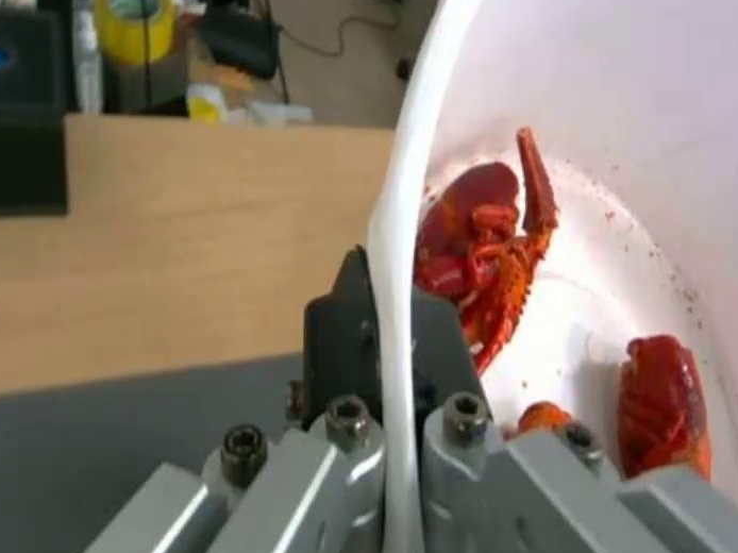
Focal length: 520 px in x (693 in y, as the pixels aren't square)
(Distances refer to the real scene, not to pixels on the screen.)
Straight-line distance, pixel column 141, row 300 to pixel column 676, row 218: 42.3 cm.
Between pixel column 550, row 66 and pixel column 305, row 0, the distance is 262.2 cm.
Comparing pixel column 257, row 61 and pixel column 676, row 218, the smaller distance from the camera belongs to pixel column 676, row 218.
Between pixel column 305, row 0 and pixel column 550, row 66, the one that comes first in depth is pixel column 550, row 66.
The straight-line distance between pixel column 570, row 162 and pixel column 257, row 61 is 193.4 cm.
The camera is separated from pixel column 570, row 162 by 24.1 cm.
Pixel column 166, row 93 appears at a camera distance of 84.8 cm.
